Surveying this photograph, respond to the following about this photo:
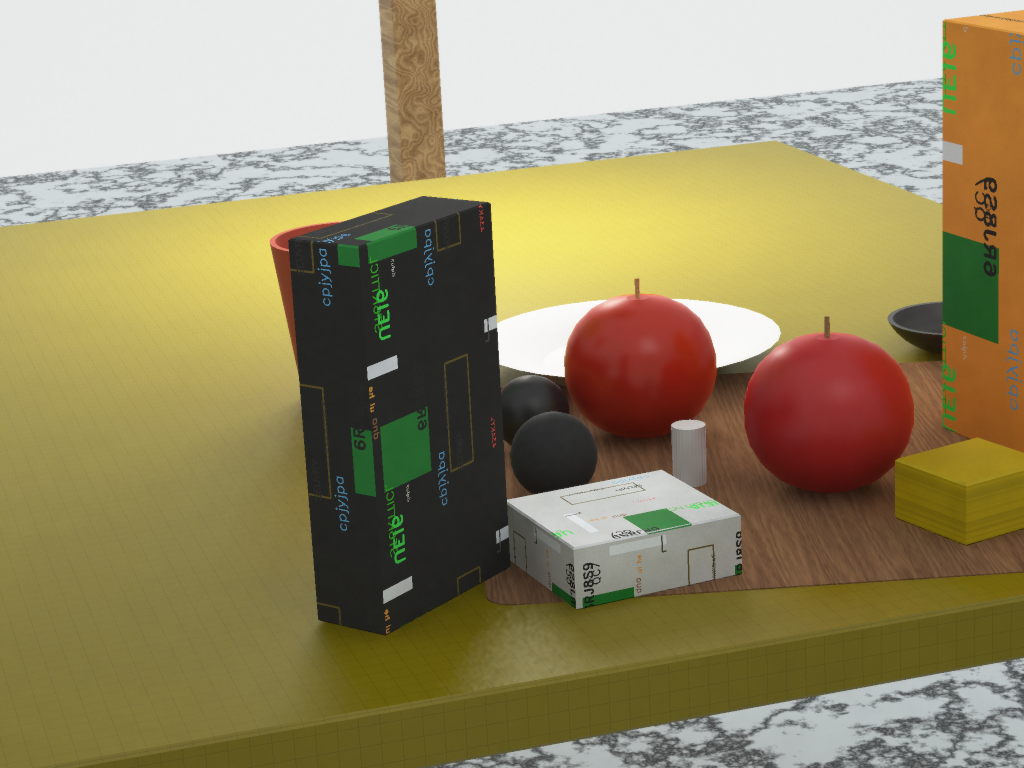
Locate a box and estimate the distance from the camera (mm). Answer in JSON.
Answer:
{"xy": [401, 409], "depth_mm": 991}

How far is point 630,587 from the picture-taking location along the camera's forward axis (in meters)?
1.027

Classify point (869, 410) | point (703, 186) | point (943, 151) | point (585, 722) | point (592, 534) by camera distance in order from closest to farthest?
point (585, 722) → point (592, 534) → point (869, 410) → point (943, 151) → point (703, 186)

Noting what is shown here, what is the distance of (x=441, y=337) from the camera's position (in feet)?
3.306

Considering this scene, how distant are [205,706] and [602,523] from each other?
19.9 cm

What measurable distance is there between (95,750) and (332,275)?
212 millimetres

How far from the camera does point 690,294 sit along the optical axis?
1.540m

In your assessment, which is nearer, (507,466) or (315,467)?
(315,467)

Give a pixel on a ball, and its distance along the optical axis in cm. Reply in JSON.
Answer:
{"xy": [553, 453], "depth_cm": 113.6}

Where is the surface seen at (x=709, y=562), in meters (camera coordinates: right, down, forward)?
(0.087, 0.078, 1.041)

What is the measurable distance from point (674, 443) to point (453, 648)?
222 mm

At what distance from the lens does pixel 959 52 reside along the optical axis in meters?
1.170

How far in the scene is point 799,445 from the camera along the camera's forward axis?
3.657ft

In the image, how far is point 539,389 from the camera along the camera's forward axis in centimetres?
121.8

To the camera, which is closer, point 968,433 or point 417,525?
point 417,525

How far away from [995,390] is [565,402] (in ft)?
0.715

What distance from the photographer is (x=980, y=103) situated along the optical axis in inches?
45.71

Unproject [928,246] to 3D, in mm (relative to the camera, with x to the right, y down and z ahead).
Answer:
(287, -95, 1635)

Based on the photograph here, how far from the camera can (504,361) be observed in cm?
134.6
